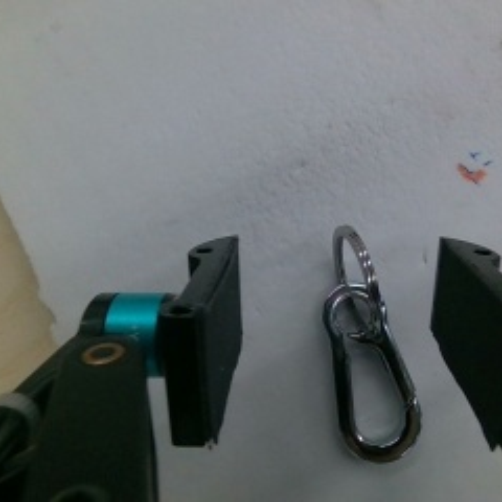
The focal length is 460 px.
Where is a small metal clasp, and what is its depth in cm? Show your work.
Location: (373, 333)
Edges: (352, 229), (385, 461)
Apparent span = √((385 - 352)² + (461 - 229)²) = 234 px
Physical span ≈ 6.7 cm
Depth = focal length × physical span / apparent span = 460 × 6.7 / 234 = 13.2 cm
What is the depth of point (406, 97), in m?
0.150
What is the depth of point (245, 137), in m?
0.147
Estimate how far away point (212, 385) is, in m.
0.076
